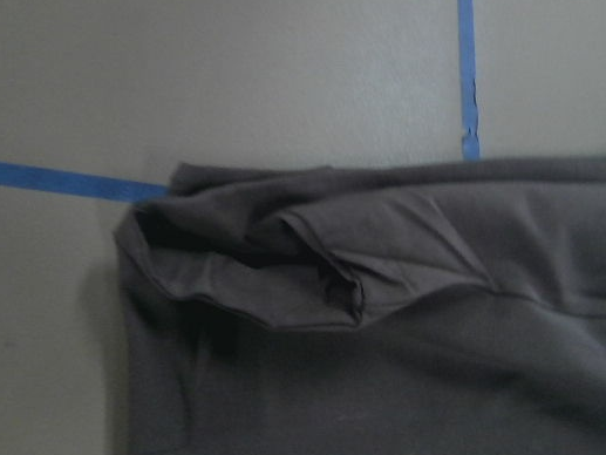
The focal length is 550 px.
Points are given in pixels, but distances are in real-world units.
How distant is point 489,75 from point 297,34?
0.380ft

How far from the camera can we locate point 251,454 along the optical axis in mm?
227

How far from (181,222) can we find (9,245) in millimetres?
68

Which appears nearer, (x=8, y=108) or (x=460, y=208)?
(x=8, y=108)

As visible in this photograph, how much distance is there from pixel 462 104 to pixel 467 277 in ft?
0.338

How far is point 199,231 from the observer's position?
24.0cm

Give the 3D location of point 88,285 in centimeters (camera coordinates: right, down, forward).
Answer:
(-8.9, 2.4, 22.9)

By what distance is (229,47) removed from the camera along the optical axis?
0.278 m

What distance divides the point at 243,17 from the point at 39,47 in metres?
0.098

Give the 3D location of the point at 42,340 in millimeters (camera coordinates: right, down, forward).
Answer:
(-103, 45, 220)

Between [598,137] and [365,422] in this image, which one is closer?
[365,422]

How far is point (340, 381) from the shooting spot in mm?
244

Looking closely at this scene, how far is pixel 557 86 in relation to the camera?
1.073 ft

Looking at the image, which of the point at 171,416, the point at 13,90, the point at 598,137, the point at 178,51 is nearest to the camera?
the point at 171,416

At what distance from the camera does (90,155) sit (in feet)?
0.804

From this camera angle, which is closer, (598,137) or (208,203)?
(208,203)

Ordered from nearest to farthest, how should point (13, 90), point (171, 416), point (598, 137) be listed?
point (171, 416) < point (13, 90) < point (598, 137)

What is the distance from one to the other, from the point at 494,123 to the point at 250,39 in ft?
0.469

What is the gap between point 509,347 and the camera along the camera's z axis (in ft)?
0.850

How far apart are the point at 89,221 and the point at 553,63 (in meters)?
0.282

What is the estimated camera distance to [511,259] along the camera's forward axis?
10.80 inches

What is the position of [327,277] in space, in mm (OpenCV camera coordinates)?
(11, 23, 247)

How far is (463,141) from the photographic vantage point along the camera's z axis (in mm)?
298
